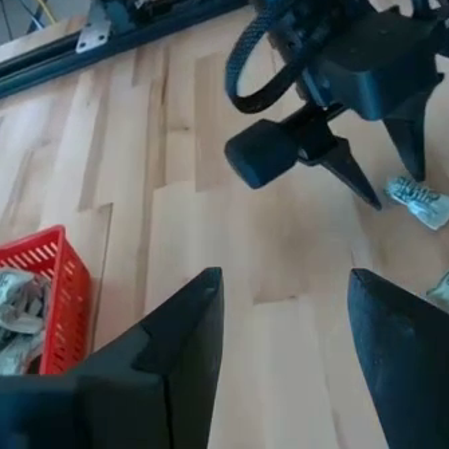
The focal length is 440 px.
the red basket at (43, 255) lateral side relative to the gripper: left
forward reach from the gripper tips to the red basket: 23.0 centimeters
